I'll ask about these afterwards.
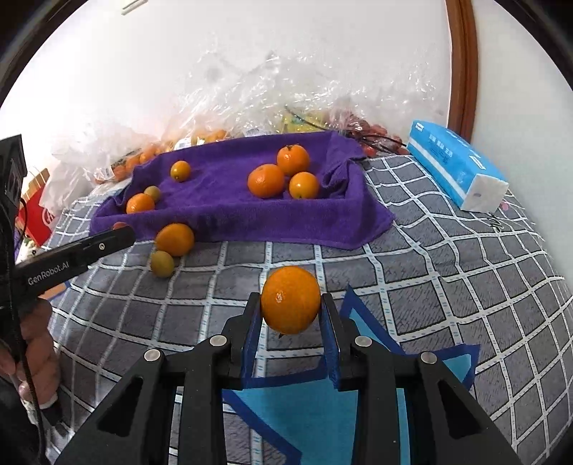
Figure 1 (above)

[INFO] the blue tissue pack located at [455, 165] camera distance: 19.6 cm
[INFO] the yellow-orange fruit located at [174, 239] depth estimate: 18.1 cm
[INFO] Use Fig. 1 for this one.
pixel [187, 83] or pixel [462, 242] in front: pixel [462, 242]
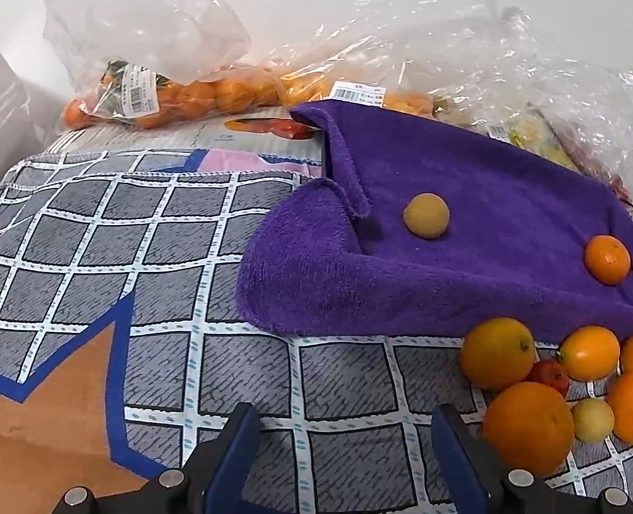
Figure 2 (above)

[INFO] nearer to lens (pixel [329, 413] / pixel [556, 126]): pixel [329, 413]
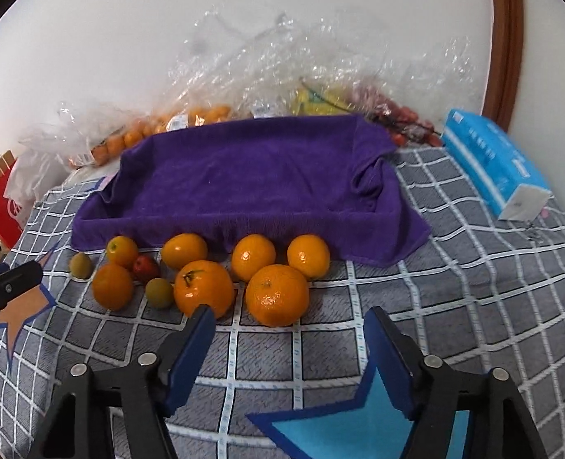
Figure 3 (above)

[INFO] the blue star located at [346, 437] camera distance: 10.2 cm
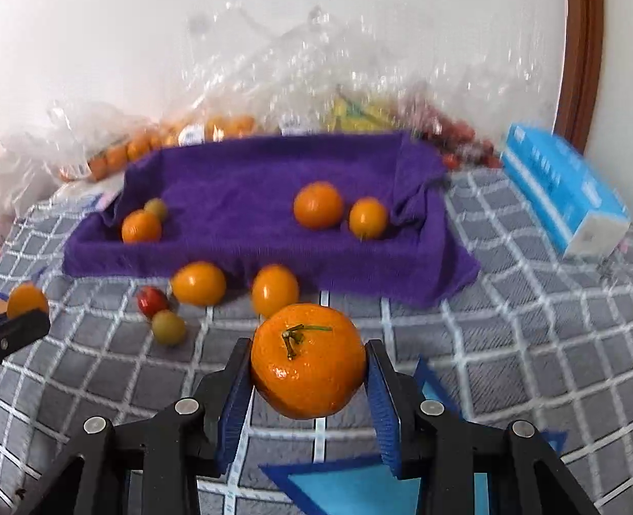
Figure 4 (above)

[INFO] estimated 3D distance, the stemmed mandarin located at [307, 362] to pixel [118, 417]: 15.4 cm
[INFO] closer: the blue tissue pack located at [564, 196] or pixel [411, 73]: the blue tissue pack located at [564, 196]
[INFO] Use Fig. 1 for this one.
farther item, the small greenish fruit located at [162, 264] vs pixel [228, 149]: pixel [228, 149]
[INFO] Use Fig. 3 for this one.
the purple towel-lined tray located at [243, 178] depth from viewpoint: 28.6 cm
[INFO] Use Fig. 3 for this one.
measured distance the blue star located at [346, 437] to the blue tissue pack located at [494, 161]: 28.6 cm
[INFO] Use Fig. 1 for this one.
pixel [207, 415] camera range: 4.2 cm
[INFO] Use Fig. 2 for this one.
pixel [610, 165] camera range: 30.4 cm
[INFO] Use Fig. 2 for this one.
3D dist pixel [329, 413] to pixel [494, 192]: 24.4 cm
